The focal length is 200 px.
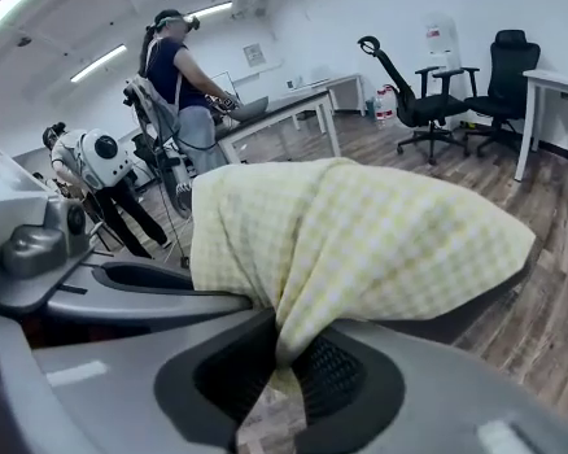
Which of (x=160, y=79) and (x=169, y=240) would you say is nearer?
(x=160, y=79)

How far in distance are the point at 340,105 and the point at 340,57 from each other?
89.7cm

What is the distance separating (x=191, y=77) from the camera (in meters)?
0.759

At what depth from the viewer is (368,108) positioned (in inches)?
99.48

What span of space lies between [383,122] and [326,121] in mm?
1491

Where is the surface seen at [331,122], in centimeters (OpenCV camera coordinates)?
(32.4, -71.2, 120.9)

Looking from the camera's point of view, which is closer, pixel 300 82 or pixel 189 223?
pixel 189 223

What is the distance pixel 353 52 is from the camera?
7.383 feet

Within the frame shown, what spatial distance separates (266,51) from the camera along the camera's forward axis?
377.5cm

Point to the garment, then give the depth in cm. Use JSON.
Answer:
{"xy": [368, 235], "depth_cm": 7.8}

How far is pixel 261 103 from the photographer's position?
1073mm

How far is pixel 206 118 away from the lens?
0.939 meters

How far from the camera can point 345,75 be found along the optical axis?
2.664m

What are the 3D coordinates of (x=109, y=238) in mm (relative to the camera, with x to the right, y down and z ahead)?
(-2640, 209, 2409)

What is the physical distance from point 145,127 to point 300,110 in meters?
0.948

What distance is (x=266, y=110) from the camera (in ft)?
3.696

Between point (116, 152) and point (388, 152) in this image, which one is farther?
point (388, 152)

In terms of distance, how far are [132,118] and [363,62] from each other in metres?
4.634
